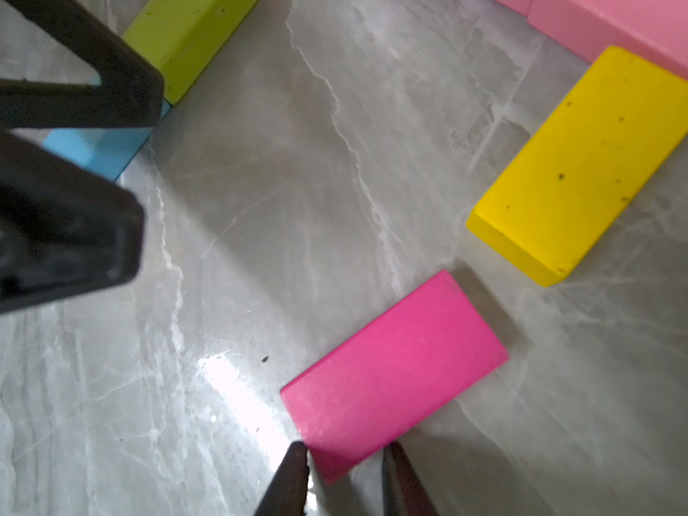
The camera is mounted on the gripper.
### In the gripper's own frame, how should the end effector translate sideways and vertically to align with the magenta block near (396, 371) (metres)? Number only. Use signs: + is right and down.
[0.014, -0.027]

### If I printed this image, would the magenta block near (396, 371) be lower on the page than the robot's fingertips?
no

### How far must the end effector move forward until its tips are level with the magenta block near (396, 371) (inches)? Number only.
0.2

